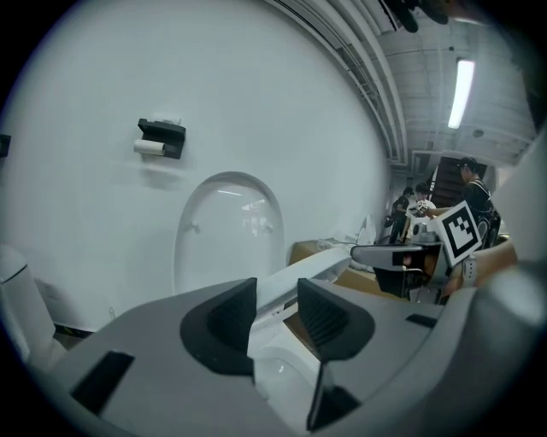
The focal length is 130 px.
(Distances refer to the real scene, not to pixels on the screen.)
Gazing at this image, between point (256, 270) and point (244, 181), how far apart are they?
12.38 inches

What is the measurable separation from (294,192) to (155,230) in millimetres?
745

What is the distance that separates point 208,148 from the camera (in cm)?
46.3

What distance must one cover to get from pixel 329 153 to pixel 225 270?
1.078m

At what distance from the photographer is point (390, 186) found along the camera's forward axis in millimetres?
3137

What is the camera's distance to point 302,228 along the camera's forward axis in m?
0.918

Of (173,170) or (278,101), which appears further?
(278,101)

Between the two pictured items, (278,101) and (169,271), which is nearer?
(169,271)

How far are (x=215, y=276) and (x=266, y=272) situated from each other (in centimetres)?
19.2

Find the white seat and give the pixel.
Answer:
(316,272)

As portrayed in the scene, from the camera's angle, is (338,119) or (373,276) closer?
(373,276)

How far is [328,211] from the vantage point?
1093 millimetres

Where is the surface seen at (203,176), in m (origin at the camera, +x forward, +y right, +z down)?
(0.481, -0.295, -0.174)

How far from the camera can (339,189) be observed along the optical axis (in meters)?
1.144

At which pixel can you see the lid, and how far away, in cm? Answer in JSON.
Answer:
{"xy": [226, 230], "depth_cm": 38.1}

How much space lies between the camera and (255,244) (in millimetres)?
444

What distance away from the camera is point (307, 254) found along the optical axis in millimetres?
797

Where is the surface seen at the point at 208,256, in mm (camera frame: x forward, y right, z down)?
(345, -194, 112)

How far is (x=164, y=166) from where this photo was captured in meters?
0.381
